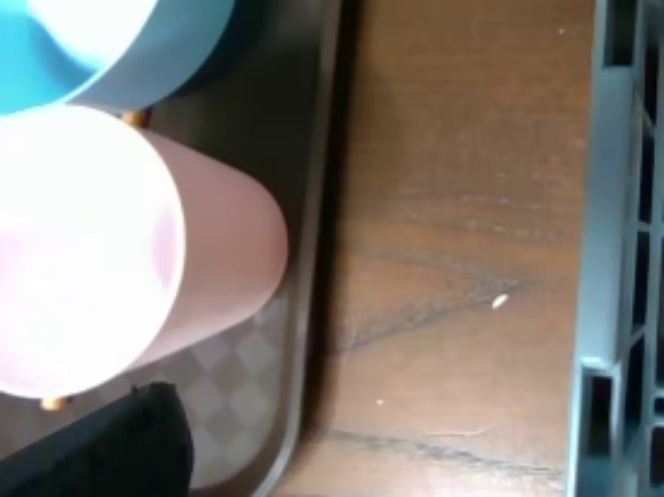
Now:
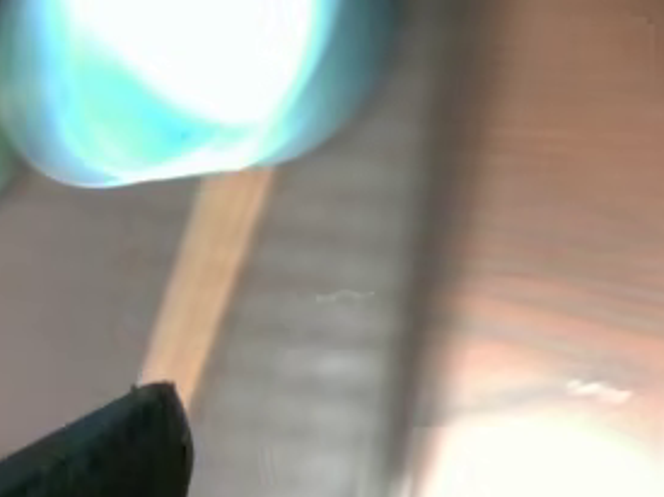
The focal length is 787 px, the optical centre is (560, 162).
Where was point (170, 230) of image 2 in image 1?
hidden
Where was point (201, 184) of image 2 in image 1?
hidden
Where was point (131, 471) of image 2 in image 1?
on the gripper
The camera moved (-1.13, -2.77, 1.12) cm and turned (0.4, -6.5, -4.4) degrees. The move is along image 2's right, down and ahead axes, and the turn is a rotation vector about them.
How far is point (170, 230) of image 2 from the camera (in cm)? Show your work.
In image 1: hidden, so can't triangulate
Estimated depth ≈ 30.9 cm
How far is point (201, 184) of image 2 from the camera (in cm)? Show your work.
In image 1: hidden, so can't triangulate
Estimated depth ≈ 30.8 cm
